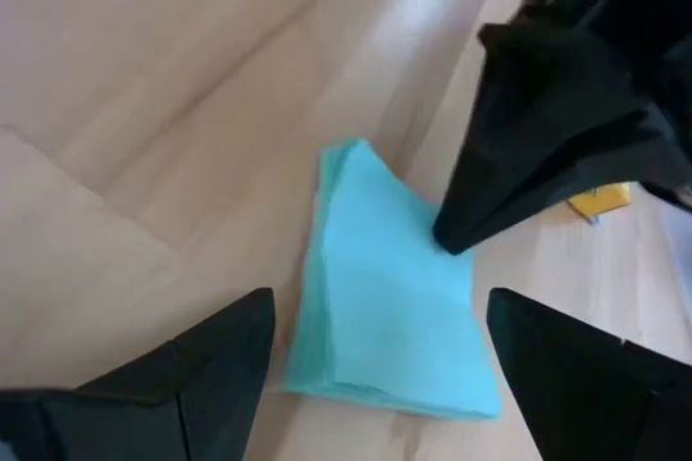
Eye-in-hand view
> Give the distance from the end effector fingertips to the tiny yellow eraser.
approx. 22.1 cm
